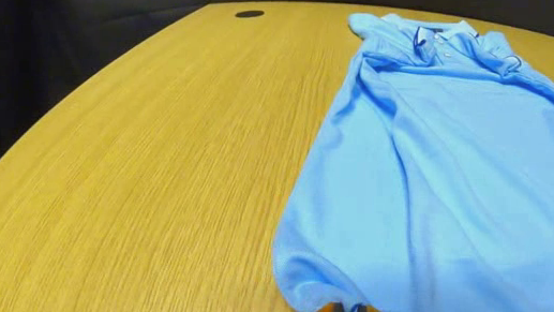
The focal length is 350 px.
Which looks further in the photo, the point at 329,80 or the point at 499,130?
the point at 329,80

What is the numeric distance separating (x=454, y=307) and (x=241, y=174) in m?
0.153

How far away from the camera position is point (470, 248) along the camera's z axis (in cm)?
15.3

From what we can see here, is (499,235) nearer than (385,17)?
Yes

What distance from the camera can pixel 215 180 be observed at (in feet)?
0.709

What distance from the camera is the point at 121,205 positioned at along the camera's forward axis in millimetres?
202

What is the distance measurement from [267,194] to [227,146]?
0.061 meters

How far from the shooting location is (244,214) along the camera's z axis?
19.1cm

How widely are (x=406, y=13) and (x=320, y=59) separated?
342mm

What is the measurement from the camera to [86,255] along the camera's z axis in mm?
170

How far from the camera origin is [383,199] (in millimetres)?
191

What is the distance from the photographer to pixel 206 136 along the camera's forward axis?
256mm

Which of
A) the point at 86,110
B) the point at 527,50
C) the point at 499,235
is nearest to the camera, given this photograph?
the point at 499,235

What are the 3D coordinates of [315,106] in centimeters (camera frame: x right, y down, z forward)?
(3.1, -4.7, 28.5)

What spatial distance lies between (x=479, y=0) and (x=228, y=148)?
652 mm

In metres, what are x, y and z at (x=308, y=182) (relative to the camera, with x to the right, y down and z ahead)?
(0.018, 0.018, 0.203)

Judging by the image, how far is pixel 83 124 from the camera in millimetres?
287

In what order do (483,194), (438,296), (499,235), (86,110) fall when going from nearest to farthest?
(438,296)
(499,235)
(483,194)
(86,110)

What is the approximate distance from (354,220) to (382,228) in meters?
0.016

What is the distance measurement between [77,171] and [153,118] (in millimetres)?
84

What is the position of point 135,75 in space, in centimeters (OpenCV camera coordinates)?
(-17.0, -10.6, 36.9)

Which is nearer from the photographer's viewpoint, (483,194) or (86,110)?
(483,194)

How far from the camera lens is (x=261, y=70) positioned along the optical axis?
0.352m
